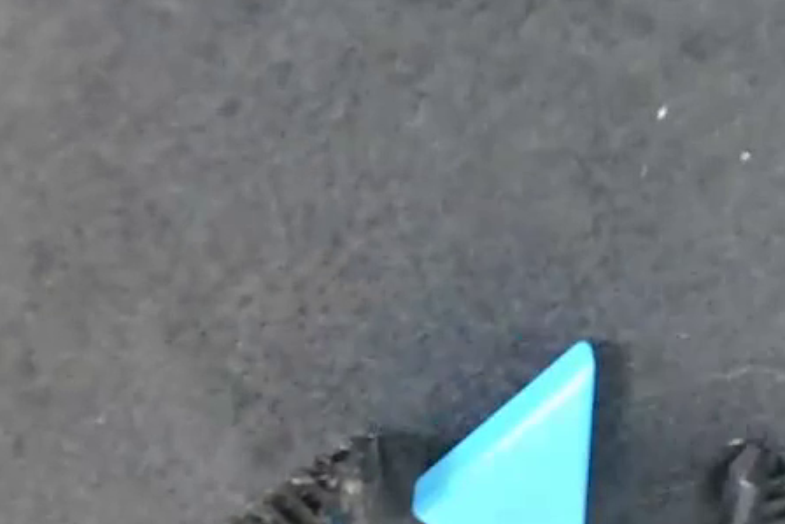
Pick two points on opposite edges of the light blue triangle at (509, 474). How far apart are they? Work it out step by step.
Real span ≈ 2.3 cm
Edges: (435, 461), (591, 490)
Apparent span = √((591 − 435)² + (490 − 461)²) = 159 px
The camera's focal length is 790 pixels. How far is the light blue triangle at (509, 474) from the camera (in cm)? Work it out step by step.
Distance = focal length × real span / apparent span = 790 × 2.3 / 159 = 11.4 cm
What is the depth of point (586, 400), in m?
0.111
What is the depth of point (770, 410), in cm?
11.6
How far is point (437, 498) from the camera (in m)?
0.119
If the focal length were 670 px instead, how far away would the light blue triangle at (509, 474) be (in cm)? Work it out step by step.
Distance = focal length × real span / apparent span = 670 × 2.3 / 159 = 9.7 cm
